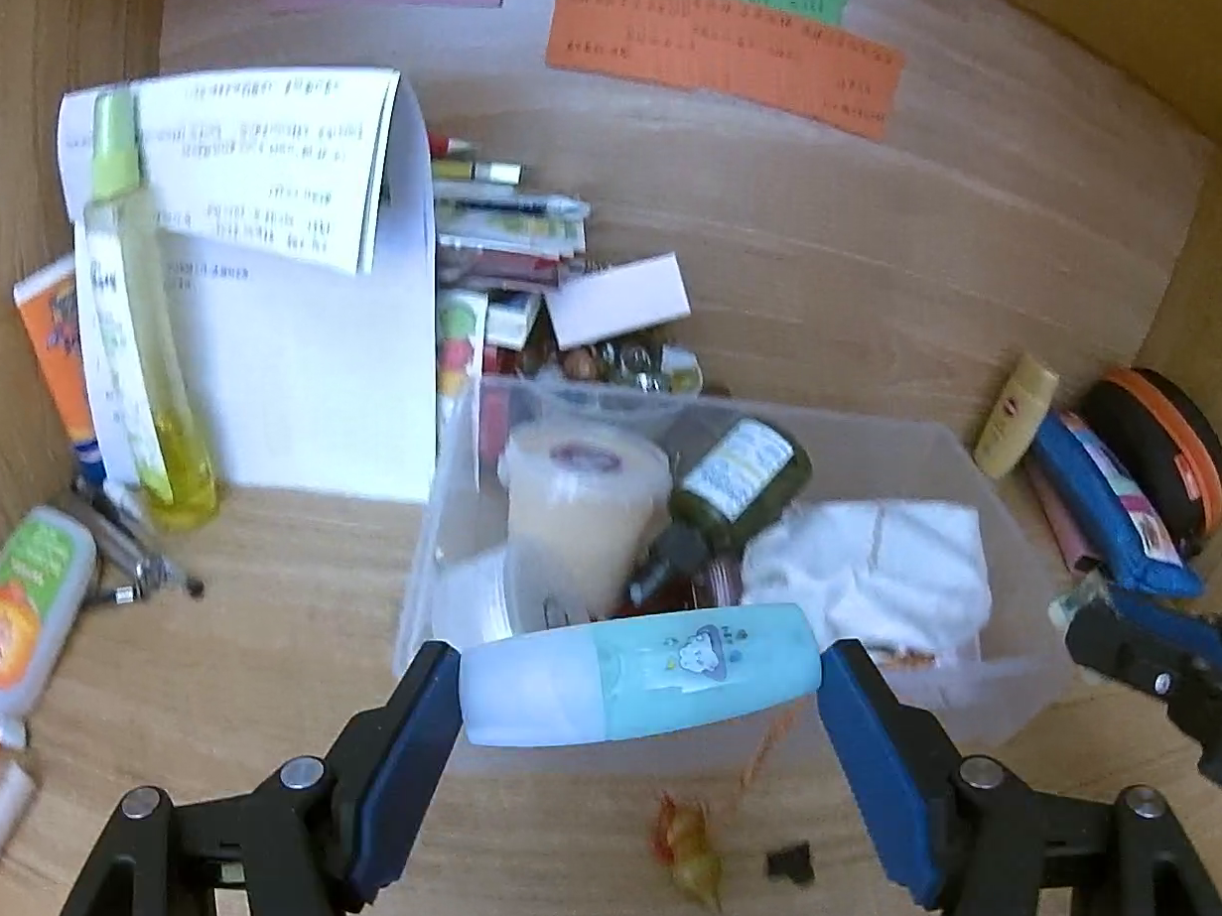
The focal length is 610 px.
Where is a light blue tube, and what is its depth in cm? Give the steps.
Position in the image: (640, 677)
Endpoints: (631, 617), (648, 736)
Apparent span = sqrt((648 - 631)**2 + (736 - 617)**2) = 120 px
Actual span ~ 2.3 cm
Distance from the camera = focal length * actual span / apparent span = 610 * 2.3 / 120 = 11.7 cm
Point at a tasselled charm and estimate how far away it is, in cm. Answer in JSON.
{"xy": [695, 850], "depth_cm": 18.0}
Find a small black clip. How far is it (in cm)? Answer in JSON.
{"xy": [789, 862], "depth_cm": 18.7}
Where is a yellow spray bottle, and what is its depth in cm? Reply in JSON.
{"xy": [134, 320], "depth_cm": 18.3}
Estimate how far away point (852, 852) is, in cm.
19.9
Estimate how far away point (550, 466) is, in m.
0.221
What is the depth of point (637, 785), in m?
0.212
